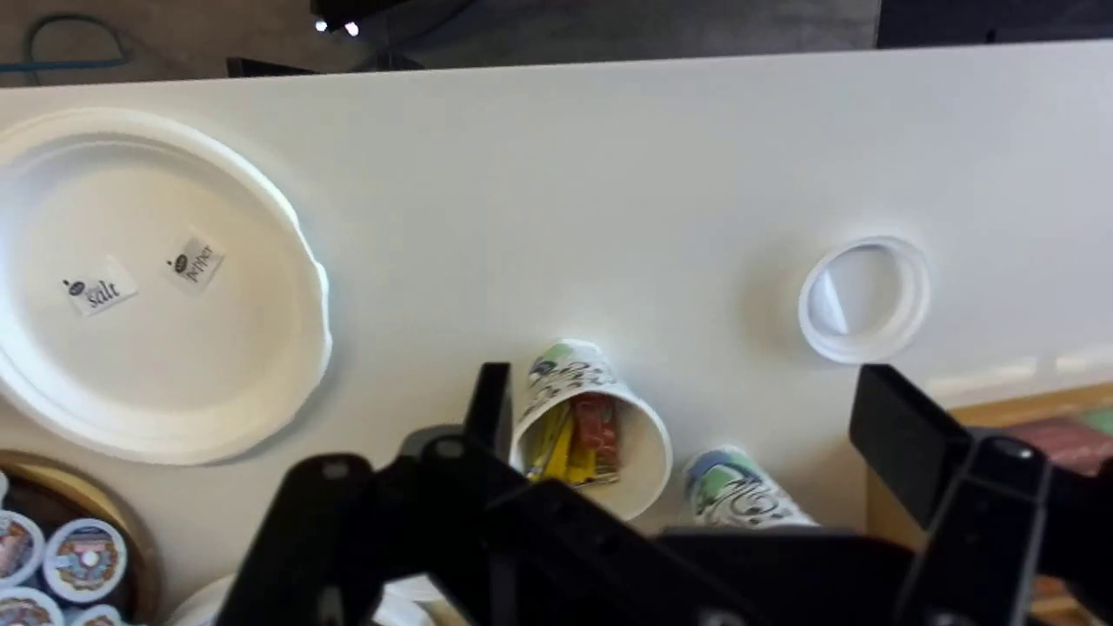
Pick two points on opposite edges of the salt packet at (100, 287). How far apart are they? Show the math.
Actual size ≈ 4.0 cm
Edges: (72, 300), (129, 274)
Size in the image = √((129 - 72)² + (300 - 274)²) = 63 px
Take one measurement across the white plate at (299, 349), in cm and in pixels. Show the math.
Actual size ≈ 22.4 cm
Edges: (166, 119), (166, 464)
Size in the image = 464 - 119 = 345 px
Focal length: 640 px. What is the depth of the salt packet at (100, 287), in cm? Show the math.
Distance = focal length × actual size / size in the image = 640 × 4.0 / 63 = 40.6 cm
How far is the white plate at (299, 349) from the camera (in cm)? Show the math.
Distance = focal length × actual size / size in the image = 640 × 22.4 / 345 = 41.6 cm
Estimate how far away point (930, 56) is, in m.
0.40
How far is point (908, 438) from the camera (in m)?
0.14
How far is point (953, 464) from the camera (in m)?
0.12
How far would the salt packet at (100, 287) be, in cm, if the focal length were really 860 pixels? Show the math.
Distance = focal length × actual size / size in the image = 860 × 4.0 / 63 = 54.6 cm
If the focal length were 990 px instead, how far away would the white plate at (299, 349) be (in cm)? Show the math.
Distance = focal length × actual size / size in the image = 990 × 22.4 / 345 = 64.3 cm
